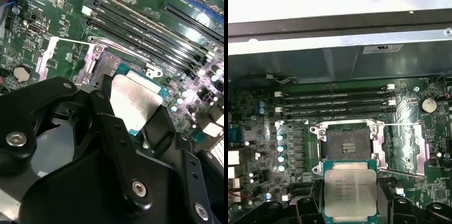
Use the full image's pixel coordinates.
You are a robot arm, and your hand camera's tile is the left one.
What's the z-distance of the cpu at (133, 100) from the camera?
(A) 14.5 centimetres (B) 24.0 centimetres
(A) 14.5 centimetres
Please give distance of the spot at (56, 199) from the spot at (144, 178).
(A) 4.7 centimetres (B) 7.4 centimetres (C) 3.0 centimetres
(C) 3.0 centimetres
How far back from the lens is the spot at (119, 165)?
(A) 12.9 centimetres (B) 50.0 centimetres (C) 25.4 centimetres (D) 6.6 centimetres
(D) 6.6 centimetres
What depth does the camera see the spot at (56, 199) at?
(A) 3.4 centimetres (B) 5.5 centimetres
(B) 5.5 centimetres
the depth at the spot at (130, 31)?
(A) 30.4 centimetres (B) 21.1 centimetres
(B) 21.1 centimetres
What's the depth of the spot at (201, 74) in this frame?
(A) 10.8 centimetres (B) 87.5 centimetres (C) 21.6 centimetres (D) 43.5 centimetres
(C) 21.6 centimetres
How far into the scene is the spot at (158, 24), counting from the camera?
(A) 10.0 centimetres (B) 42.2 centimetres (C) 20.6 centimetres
(C) 20.6 centimetres
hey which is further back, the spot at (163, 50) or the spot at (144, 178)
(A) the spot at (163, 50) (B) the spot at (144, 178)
(A) the spot at (163, 50)
